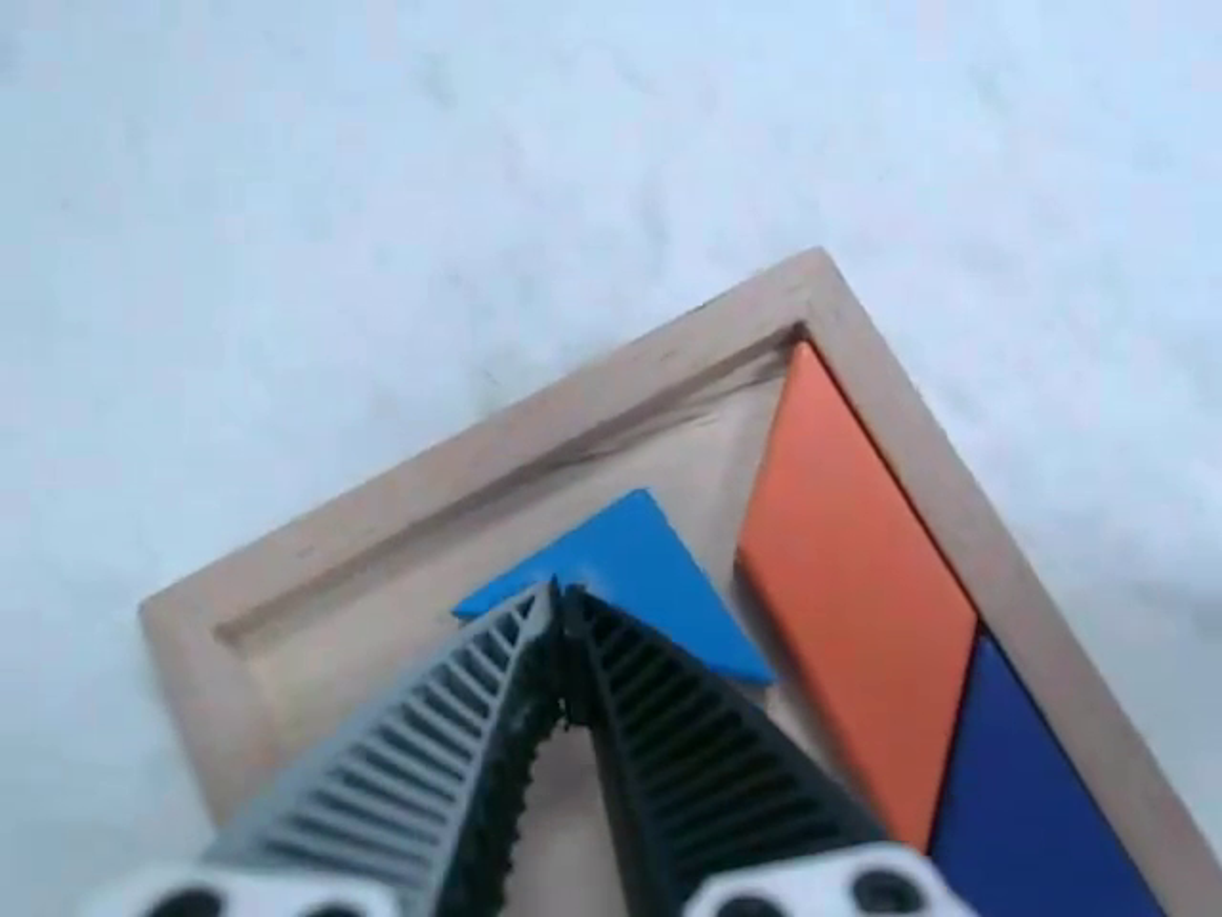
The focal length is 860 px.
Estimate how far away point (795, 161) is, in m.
0.154
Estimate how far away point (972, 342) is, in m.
0.143
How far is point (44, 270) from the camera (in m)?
0.160
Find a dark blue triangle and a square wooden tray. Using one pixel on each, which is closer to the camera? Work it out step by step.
Dark blue triangle: pixel (1041, 801), depth ≈ 11.7 cm
Square wooden tray: pixel (478, 446), depth ≈ 13.7 cm
Depths: 11.7 < 13.7
Closer to the camera: dark blue triangle
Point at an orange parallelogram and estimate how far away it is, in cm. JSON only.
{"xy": [848, 572], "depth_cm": 12.5}
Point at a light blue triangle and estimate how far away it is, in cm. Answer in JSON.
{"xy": [642, 554], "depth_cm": 13.1}
